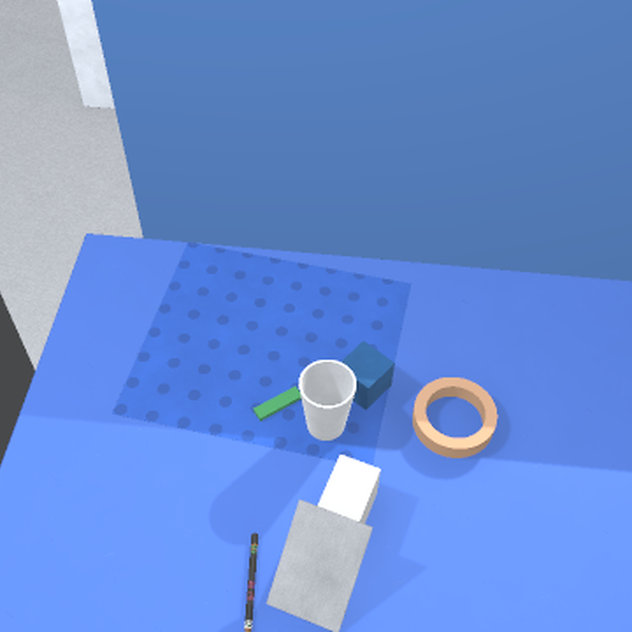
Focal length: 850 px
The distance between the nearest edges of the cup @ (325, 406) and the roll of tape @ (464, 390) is 3.3 inches.
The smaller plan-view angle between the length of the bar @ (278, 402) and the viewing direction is 56 deg.
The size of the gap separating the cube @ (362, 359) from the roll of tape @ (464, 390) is 1.6 inches.
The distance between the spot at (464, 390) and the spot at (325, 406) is 8.2 inches.
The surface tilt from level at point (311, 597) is 41 deg.
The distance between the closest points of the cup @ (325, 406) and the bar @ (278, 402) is 0.9 inches.
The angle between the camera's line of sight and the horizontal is 52 deg.
